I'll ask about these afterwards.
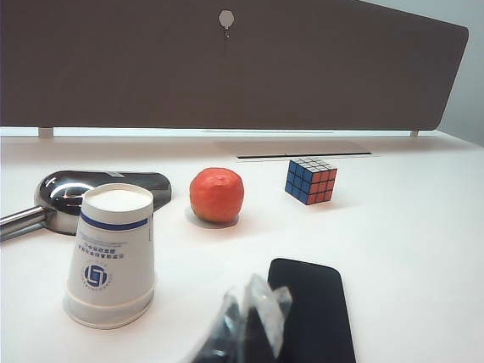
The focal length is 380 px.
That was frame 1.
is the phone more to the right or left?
right
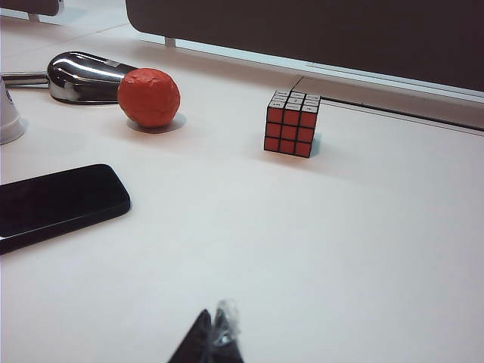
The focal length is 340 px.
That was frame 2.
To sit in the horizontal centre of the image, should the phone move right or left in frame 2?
right
